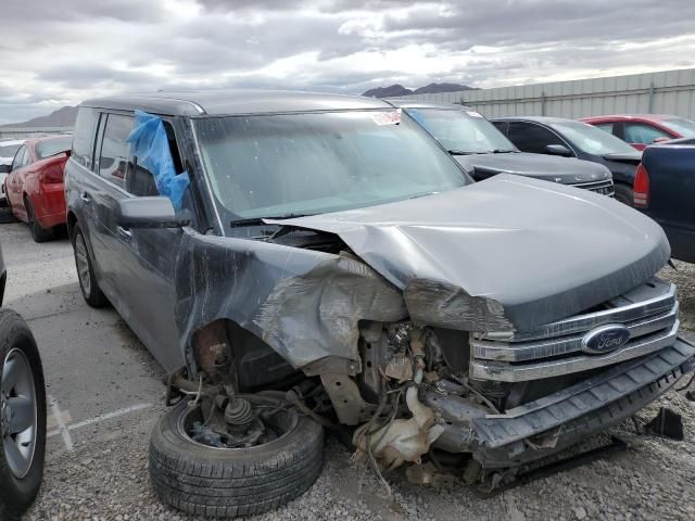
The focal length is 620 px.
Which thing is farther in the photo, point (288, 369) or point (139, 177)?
point (139, 177)

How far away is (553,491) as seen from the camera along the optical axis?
2.77m

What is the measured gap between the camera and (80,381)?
425cm

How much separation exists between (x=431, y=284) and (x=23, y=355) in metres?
1.96

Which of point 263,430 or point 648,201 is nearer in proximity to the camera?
point 263,430

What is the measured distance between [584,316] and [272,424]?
149cm

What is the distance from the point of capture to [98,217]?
15.0 ft

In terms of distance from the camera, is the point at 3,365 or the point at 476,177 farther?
the point at 476,177

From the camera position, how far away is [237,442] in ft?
9.24

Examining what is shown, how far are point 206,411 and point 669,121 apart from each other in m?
9.32

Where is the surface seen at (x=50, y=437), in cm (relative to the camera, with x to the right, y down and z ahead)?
(-166, 100, 349)

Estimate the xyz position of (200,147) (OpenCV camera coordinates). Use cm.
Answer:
(-76, -59, 322)

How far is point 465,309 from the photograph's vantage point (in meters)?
2.21

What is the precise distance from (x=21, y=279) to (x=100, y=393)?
3.74m

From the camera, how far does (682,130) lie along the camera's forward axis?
9359 millimetres

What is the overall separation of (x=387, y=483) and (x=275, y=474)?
480 mm

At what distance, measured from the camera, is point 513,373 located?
222cm

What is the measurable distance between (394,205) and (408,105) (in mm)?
5455

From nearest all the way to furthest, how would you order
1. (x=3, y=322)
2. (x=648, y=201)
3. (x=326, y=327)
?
(x=326, y=327) < (x=3, y=322) < (x=648, y=201)

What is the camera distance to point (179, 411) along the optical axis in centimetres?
294

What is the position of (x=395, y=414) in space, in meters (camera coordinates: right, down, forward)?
(0.19, 0.60, 2.44)

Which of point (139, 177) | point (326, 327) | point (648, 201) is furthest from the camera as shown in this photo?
point (648, 201)

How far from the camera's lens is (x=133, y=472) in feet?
10.1
